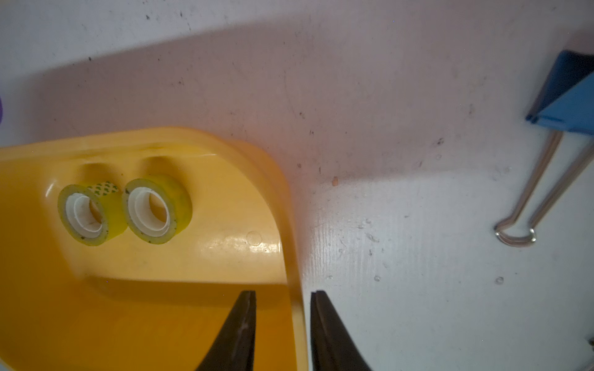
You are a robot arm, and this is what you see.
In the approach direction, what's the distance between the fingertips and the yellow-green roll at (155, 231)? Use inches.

Close to 2.4 in.

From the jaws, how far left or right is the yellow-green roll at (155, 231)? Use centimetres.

It comes to 10.0 cm left.

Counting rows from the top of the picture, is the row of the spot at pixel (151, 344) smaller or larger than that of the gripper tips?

The row number is larger for the spot at pixel (151, 344).

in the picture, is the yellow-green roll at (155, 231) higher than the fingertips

Yes.

